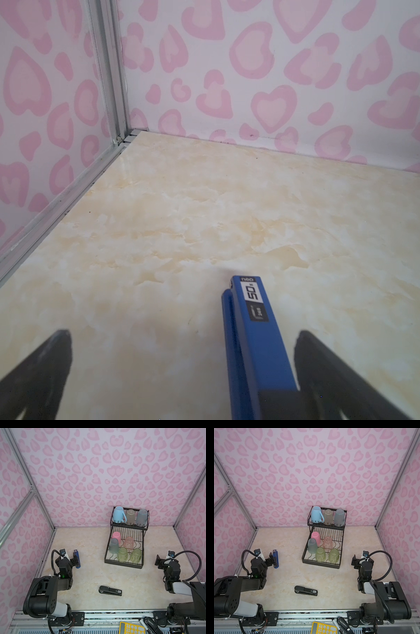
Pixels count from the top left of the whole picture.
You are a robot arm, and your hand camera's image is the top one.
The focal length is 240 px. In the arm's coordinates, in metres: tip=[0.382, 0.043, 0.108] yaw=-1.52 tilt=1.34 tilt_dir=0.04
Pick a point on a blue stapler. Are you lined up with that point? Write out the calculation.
Blue stapler: at (254, 338)
Where the gripper would land if it went straight down: (173, 411)
Error right in the image: about 0.050 m
Error up in the image: about 0.025 m
Image right, in the arm's axes = (cos(yaw), sin(yaw)) = (cos(-1.52), sin(-1.52)) = (0.051, -0.999)
Image up, in the arm's axes = (-sin(yaw), cos(yaw)) = (0.999, 0.051)
Move = error right * image right + error up * image up = 0.050 * (0.051, -0.999) + 0.025 * (0.999, 0.051) = (0.028, -0.049) m
New position = tip + move = (0.382, 0.043) + (0.028, -0.049) = (0.410, -0.006) m
Length of the move = sqrt(0.028^2 + (-0.049)^2) = 0.056 m
Lined up (within 0.02 m)? 0.056 >= 0.02, so no
